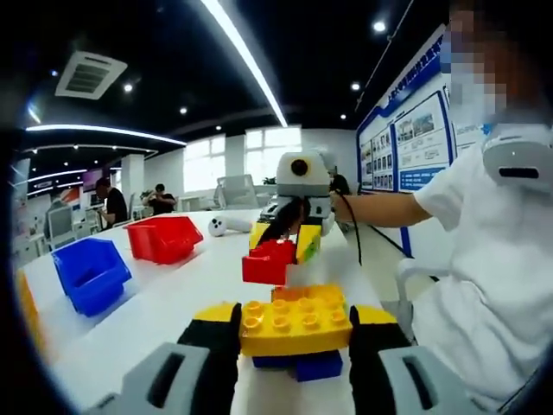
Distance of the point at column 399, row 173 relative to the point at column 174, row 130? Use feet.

~17.0 feet

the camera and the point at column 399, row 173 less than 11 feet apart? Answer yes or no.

Yes

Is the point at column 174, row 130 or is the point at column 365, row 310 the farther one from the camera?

The point at column 174, row 130

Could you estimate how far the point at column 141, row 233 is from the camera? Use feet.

~0.9 feet

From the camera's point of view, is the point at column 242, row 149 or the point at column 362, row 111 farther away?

The point at column 242, row 149

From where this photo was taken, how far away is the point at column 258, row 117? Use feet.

~13.1 feet

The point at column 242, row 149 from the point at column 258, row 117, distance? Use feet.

~3.7 feet

